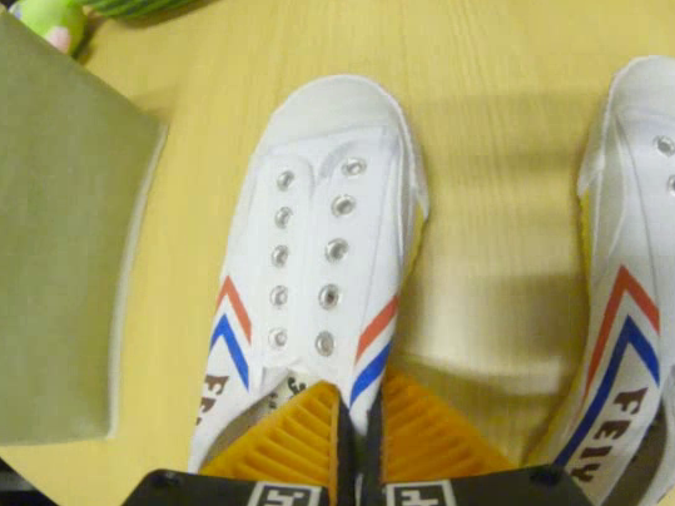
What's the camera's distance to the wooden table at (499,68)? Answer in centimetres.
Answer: 18.9
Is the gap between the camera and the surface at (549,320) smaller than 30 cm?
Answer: Yes
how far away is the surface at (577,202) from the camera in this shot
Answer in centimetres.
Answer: 15.6
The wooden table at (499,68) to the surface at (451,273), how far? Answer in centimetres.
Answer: 13.5
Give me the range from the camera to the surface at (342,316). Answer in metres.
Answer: 0.141
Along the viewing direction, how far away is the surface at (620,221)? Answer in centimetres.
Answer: 11.8
